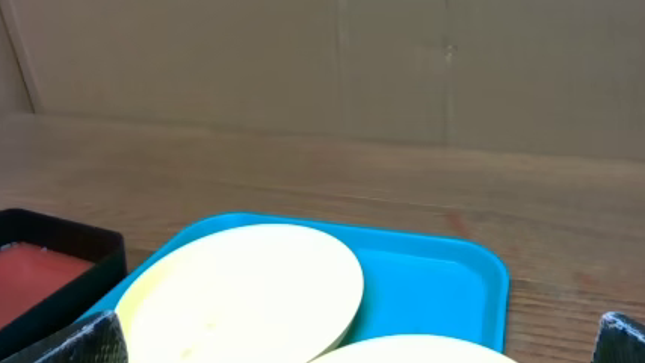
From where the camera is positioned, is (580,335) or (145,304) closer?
(580,335)

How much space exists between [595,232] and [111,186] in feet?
1.811

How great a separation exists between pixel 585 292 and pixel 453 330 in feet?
0.357

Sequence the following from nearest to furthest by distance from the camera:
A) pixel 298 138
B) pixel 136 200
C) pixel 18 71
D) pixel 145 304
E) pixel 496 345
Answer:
pixel 496 345
pixel 145 304
pixel 136 200
pixel 298 138
pixel 18 71

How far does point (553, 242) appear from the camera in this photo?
0.419m

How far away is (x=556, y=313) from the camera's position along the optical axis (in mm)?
346

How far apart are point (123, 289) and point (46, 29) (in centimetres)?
66.9

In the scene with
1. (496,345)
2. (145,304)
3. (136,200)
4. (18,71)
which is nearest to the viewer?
(496,345)

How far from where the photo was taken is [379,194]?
53.6cm

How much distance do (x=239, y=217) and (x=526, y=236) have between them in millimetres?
279

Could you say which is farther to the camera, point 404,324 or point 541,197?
point 541,197

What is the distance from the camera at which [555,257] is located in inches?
15.82

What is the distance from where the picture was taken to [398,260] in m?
0.427

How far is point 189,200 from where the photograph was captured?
578 mm

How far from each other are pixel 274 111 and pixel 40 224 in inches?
13.49

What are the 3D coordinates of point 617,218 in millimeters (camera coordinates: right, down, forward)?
(275, 35, 439)

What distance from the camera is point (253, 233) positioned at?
46.0 cm

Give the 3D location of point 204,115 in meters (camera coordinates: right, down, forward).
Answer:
(-0.187, -0.106, 0.796)

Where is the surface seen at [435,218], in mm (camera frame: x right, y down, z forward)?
(112, 36, 478)

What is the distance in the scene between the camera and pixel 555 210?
0.463 metres

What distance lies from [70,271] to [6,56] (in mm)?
671

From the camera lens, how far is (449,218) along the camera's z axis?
475 millimetres

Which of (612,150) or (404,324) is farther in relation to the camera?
(612,150)
